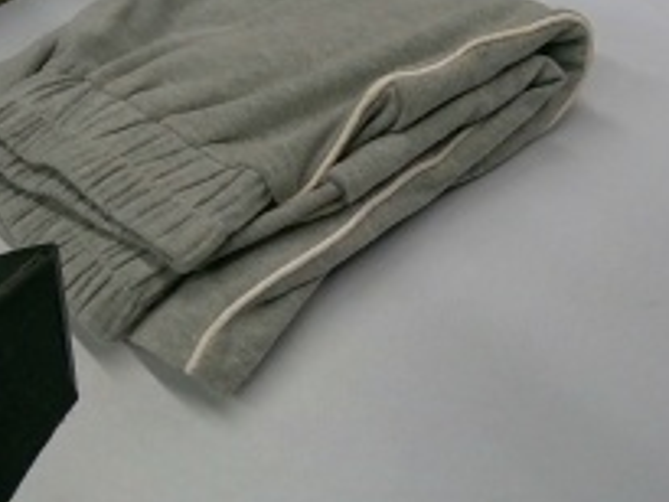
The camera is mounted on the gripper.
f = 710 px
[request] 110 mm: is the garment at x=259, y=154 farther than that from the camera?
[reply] Yes
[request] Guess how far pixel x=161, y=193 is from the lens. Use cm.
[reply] 24.3 cm, roughly.
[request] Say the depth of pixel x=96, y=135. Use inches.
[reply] Close to 10.7 in.
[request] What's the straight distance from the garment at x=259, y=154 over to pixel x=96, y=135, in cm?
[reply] 6.8 cm or so.
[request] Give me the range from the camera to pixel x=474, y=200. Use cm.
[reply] Pixel x=474, y=200 sits about 25.9 cm away.
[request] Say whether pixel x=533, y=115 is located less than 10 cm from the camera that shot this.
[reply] No
